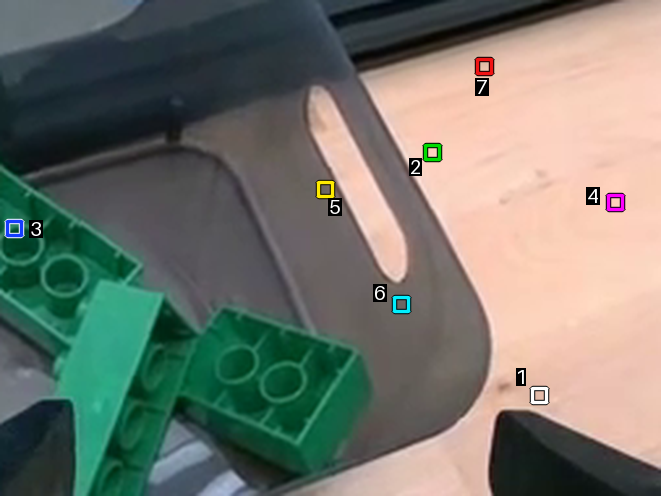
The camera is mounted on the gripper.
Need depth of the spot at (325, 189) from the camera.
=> 0.25 metres.
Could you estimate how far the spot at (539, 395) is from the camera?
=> 0.28 metres.
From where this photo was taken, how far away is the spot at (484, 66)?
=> 0.33 metres.
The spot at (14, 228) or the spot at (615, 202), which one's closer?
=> The spot at (14, 228).
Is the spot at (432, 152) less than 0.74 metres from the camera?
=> Yes.
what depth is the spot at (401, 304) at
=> 0.22 metres.
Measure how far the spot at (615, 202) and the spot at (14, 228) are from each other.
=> 0.21 metres.
